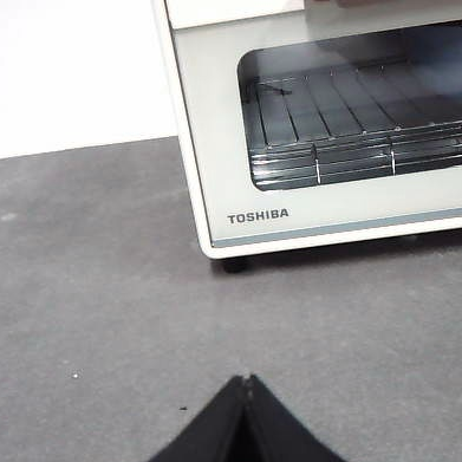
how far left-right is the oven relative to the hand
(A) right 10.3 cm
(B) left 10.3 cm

(A)

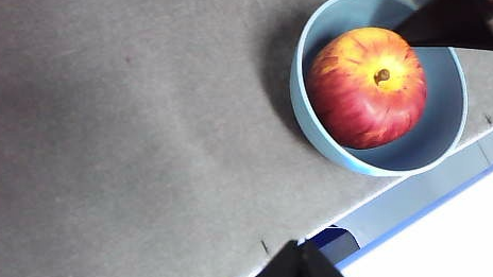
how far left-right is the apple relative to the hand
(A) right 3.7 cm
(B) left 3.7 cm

(A)

